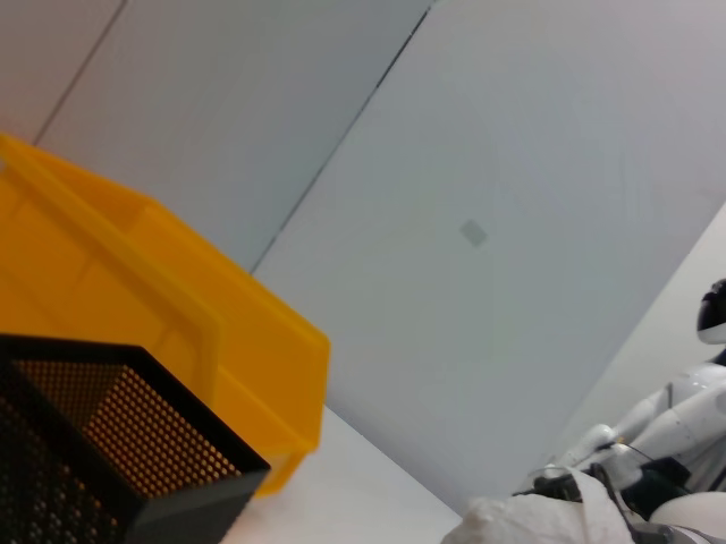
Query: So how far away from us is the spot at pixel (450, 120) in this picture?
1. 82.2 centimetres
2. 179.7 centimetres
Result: 1
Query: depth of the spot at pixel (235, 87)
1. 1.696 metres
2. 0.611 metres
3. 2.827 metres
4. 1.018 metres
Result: 2
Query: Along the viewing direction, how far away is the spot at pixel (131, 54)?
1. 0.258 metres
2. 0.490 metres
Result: 2
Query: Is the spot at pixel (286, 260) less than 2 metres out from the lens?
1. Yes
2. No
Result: 1
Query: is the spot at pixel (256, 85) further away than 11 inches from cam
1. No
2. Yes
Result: 2
